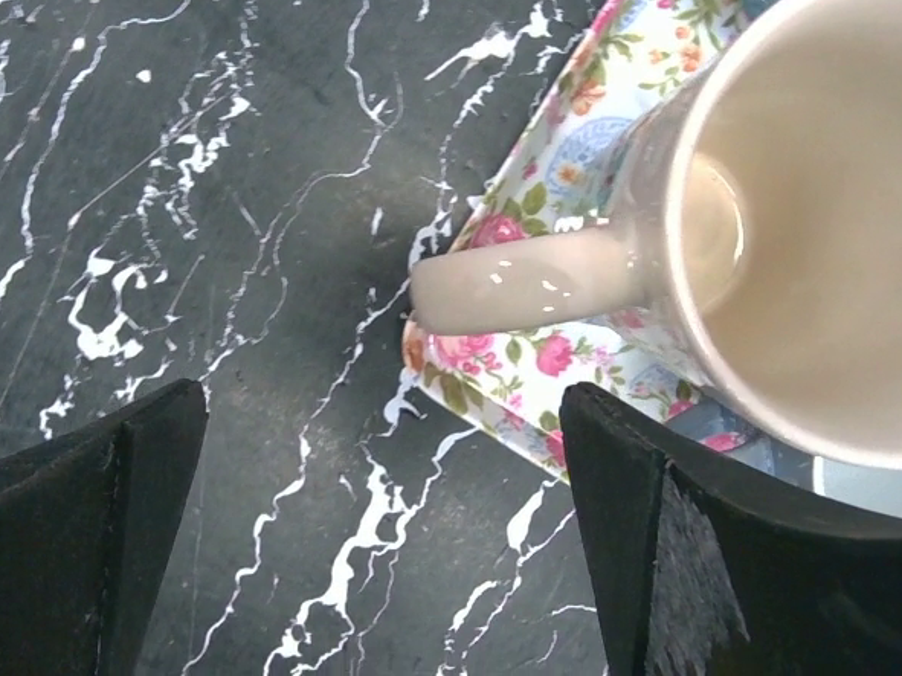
In the gripper's forward direction, the gap from the tips to the beige cup @ column 879, row 203 measures 0.039 metres.
The sideways correction needed to align the end effector with the beige cup @ column 879, row 203 is 0.121 metres to the right.
The floral tray @ column 530, row 373 is located 0.122 metres from the end effector's fingertips.
